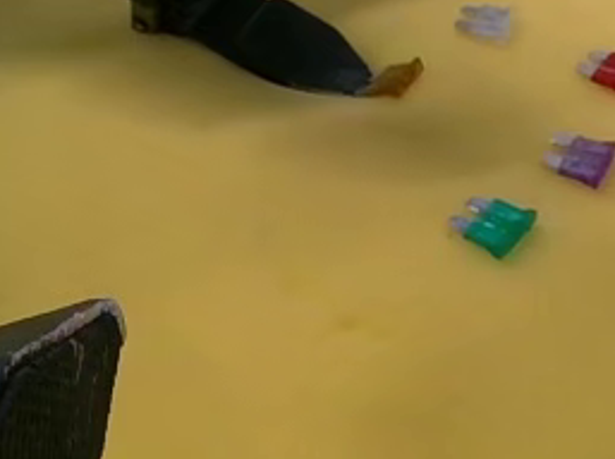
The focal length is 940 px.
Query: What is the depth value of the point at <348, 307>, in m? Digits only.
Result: 0.232
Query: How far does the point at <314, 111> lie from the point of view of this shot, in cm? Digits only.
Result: 28.9
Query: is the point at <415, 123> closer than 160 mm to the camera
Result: nope
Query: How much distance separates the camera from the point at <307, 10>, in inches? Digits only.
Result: 13.0
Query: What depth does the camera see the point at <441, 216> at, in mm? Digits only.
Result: 257
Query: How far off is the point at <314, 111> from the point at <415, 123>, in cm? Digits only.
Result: 3.1
